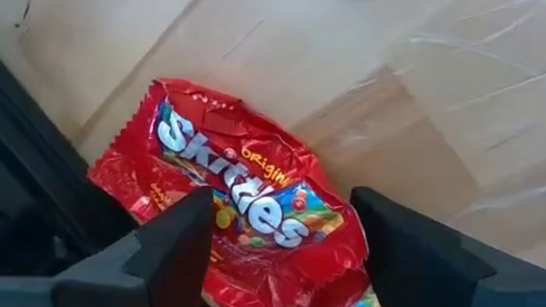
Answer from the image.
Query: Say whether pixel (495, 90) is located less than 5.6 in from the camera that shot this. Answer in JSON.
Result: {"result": true}
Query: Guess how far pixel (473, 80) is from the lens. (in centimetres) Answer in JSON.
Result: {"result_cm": 8.0}
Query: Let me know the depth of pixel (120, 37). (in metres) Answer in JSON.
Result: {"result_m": 0.104}
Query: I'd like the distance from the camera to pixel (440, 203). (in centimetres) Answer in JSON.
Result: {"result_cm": 9.4}
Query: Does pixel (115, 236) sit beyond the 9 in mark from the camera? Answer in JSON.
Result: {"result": false}
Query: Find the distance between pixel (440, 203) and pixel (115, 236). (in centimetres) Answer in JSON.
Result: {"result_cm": 10.5}
